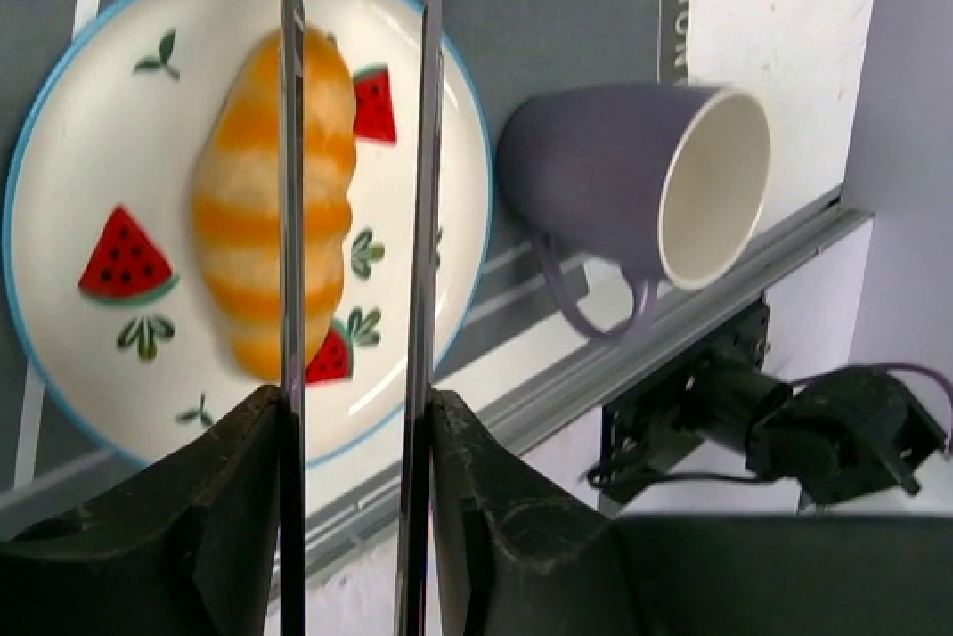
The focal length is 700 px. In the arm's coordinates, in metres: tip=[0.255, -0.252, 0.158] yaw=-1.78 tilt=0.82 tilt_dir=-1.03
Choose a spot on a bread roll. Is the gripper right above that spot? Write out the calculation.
Bread roll: at (236, 193)
Where the gripper would land: (135, 266)
Error right in the picture: about 0.028 m
Error up in the picture: about 0.027 m
Picture right, in the arm's axes = (cos(yaw), sin(yaw)) = (cos(-1.78), sin(-1.78)) = (-0.208, -0.978)
Picture up, in the arm's axes = (-sin(yaw), cos(yaw)) = (0.978, -0.208)
Move = error right * picture right + error up * picture up = 0.028 * (-0.208, -0.978) + 0.027 * (0.978, -0.208) = (0.021, -0.033) m
Goal = tip + move = (0.255, -0.252) + (0.021, -0.033) = (0.276, -0.285) m
Distance to move = sqrt(0.021^2 + (-0.033)^2) = 0.039 m
Lined up (within 0.02 m)? 0.039 >= 0.02, so no
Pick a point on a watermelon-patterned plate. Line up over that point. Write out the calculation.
Watermelon-patterned plate: at (113, 309)
Where the gripper would land: (135, 266)
Error right in the picture: about -0.009 m
Error up in the picture: about -0.014 m
Picture right, in the arm's axes = (cos(yaw), sin(yaw)) = (cos(-1.78), sin(-1.78)) = (-0.208, -0.978)
Picture up, in the arm's axes = (-sin(yaw), cos(yaw)) = (0.978, -0.208)
Move = error right * picture right + error up * picture up = -0.009 * (-0.208, -0.978) + (-0.014) * (0.978, -0.208) = (-0.012, 0.012) m
Goal = tip + move = (0.255, -0.252) + (-0.012, 0.012) = (0.243, -0.240) m
Distance to move = sqrt((-0.012)^2 + 0.012^2) = 0.017 m
Lined up before the move (within 0.02 m)? 0.017 < 0.02, so yes
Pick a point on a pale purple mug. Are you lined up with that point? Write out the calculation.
Pale purple mug: at (642, 177)
Where the gripper would land: (135, 266)
Error right in the picture: about 0.173 m
Error up in the picture: about 0.026 m
Picture right, in the arm's axes = (cos(yaw), sin(yaw)) = (cos(-1.78), sin(-1.78)) = (-0.208, -0.978)
Picture up, in the arm's axes = (-sin(yaw), cos(yaw)) = (0.978, -0.208)
Move = error right * picture right + error up * picture up = 0.173 * (-0.208, -0.978) + 0.026 * (0.978, -0.208) = (-0.011, -0.175) m
Goal = tip + move = (0.255, -0.252) + (-0.011, -0.175) = (0.244, -0.427) m
Distance to move = sqrt((-0.011)^2 + (-0.175)^2) = 0.175 m
Lined up (within 0.02 m)? 0.175 >= 0.02, so no
